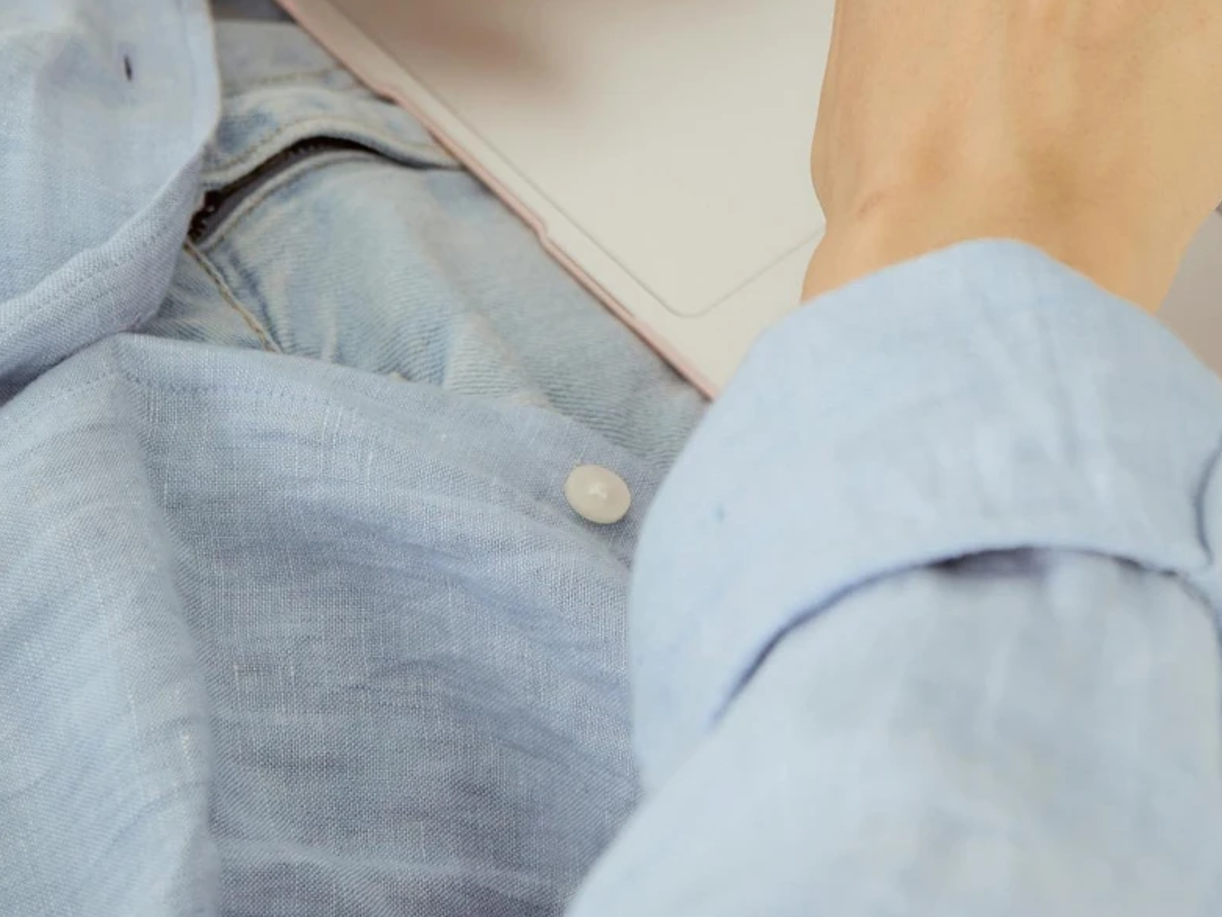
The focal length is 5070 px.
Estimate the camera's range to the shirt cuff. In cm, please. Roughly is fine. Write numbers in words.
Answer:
seventy-four centimetres
